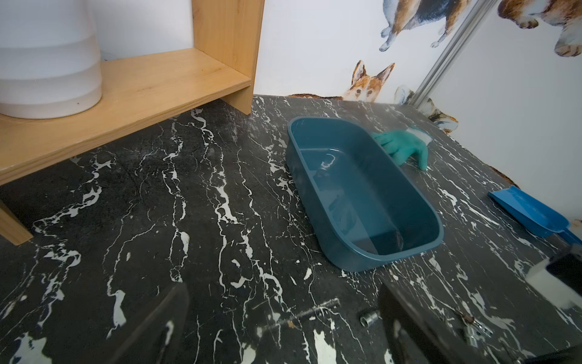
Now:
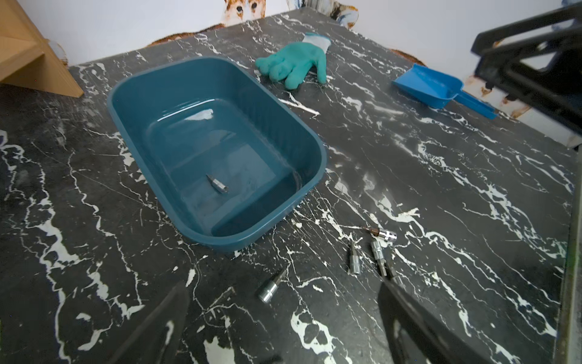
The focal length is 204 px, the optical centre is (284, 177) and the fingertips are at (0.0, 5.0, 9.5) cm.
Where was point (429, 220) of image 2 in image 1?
[526, 339]
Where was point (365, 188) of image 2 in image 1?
[458, 275]
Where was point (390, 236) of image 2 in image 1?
[484, 332]
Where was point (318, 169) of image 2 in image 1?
[434, 239]
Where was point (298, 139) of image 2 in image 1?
[412, 207]
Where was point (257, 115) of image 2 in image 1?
[373, 174]
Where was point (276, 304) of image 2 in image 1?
[372, 333]
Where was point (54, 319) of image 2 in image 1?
[219, 254]
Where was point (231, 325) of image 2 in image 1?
[335, 329]
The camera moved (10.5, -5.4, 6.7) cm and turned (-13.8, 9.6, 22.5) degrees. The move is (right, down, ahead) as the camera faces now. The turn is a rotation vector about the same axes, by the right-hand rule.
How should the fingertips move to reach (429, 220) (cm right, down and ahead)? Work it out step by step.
In image 1: (526, 339)
Lens distortion: small
Without the rotation = (526, 339) rotated by (13.8, -9.6, -22.5) degrees = (465, 184)
Disparity in x = 465 − 429 = 36 px
Pixels from centre = 465 − 284 = 181 px
Depth = (focal length × move right − pixels from centre × move ahead) ÷ disparity = (204 × 10.5 − 181 × 6.7) ÷ 36 = (2142 − 1212.7) ÷ 36 = 929.3 ÷ 36 = 25.8 cm
Right of the camera ≈ 18.4 cm
Down from the camera ≈ 5.2 cm
From the fingertips = (right, down, depth) − fingertips = (18.4, 5.2, 25.8) − (0.0, 5.0, 9.5) = (18.4, 0.2, 16.3) cm
If I closed now, would that point be between the fingertips? no
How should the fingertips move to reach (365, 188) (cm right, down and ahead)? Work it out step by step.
In image 1: (458, 275)
Lens distortion: small
Without the rotation = (458, 275) rotated by (13.8, -9.6, -22.5) degrees = (412, 158)
Disparity in x = 412 − 365 = 47 px
Pixels from centre = 412 − 284 = 128 px
Depth = (focal length × move right − pixels from centre × move ahead) ÷ disparity = (204 × 10.5 − 128 × 6.7) ÷ 47 = (2142 − 857.6) ÷ 47 = 1284.4 ÷ 47 = 27.3 cm
Right of the camera = (x − centre x) × depth ÷ focal length = (365 − 284) × 27.3 ÷ 204 = 10.8 cm
Down from the camera = (y − centre y) × depth ÷ focal length = (188 − 177) × 27.3 ÷ 204 = 1.5 cm
From the fingertips = (right, down, depth) − fingertips = (10.8, 1.5, 27.3) − (0.0, 5.0, 9.5) = (10.8, -3.5, 17.8) cm
If I closed now, would that point be between the fingertips? no
